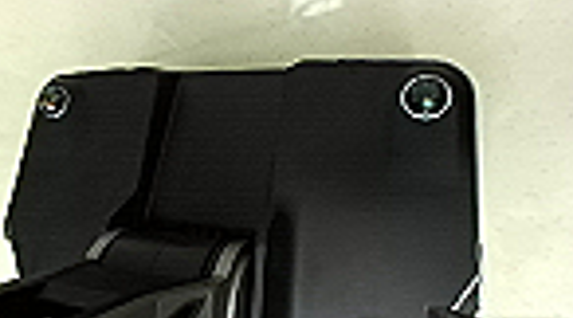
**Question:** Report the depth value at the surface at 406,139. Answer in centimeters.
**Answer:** 41.2

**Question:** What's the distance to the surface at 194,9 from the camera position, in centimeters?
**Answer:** 83.2

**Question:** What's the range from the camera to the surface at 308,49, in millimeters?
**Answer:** 761

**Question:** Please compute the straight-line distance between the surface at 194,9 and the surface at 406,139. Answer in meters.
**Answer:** 0.643

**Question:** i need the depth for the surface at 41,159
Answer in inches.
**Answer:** 20.8

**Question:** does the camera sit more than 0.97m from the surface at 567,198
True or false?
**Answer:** False

